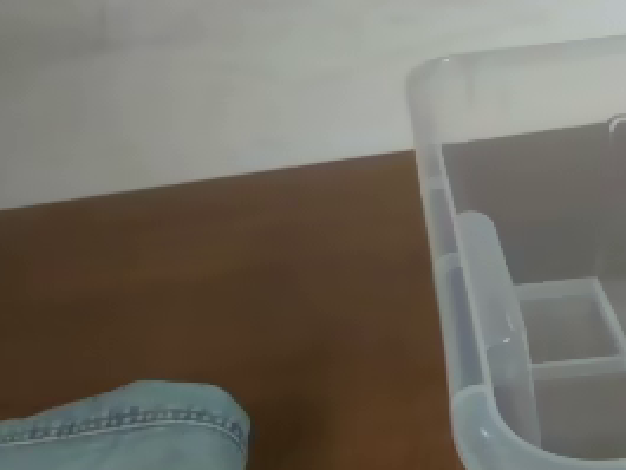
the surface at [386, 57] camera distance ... 586mm
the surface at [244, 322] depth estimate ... 447mm
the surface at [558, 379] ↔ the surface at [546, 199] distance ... 88mm
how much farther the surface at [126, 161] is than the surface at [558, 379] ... 272mm
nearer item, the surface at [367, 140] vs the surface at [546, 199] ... the surface at [546, 199]
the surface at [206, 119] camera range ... 610mm
